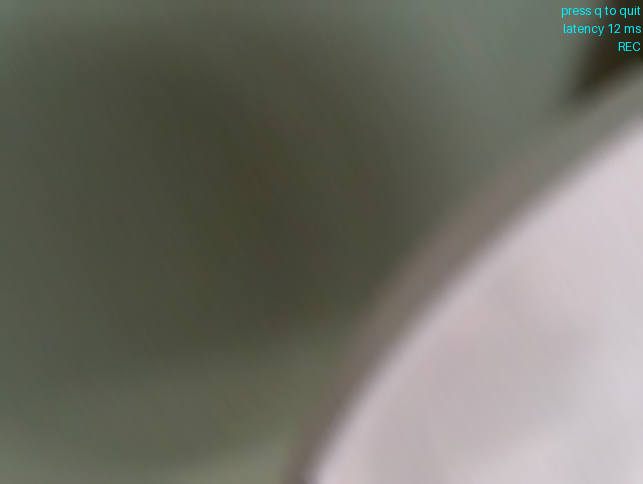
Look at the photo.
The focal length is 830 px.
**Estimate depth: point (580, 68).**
32.0 cm

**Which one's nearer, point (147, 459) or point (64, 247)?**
point (64, 247)

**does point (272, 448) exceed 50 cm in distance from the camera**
no

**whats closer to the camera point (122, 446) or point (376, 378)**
point (376, 378)

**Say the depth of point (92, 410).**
31.5 cm

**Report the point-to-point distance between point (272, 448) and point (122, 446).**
6.5 cm

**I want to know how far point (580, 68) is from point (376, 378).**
23.7 cm

